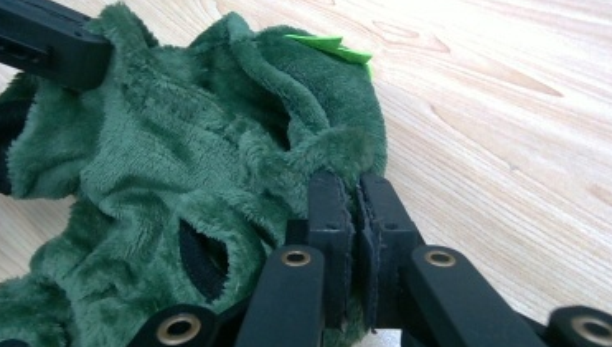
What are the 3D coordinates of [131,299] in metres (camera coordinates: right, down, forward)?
(-0.063, 0.045, 0.129)

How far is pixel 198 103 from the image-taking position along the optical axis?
5.09 inches

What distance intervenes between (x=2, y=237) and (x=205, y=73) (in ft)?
0.49

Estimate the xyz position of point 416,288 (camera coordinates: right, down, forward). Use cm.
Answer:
(2.1, 2.1, 6.6)

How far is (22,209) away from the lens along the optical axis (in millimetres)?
207

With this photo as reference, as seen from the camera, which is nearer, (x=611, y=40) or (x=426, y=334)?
(x=426, y=334)

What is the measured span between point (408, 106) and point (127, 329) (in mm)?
178

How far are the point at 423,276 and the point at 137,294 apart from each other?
109 mm

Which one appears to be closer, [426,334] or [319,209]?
[426,334]

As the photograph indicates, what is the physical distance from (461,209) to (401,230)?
0.11 m

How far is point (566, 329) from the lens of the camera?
0.173ft

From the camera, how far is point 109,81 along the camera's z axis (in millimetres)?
142

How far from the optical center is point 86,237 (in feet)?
0.53

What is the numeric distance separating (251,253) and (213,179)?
40mm

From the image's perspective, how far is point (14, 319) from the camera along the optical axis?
142 millimetres

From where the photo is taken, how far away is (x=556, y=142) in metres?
0.19

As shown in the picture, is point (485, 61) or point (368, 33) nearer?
point (485, 61)

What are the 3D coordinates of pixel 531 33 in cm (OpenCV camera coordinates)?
(15.1, -9.3, 23.5)

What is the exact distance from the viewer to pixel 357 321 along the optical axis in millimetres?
86

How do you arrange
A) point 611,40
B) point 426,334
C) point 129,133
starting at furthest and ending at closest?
1. point 611,40
2. point 129,133
3. point 426,334

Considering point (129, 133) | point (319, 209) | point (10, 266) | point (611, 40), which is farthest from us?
point (611, 40)

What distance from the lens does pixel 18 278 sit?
167mm

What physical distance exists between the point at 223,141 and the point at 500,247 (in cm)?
13.0
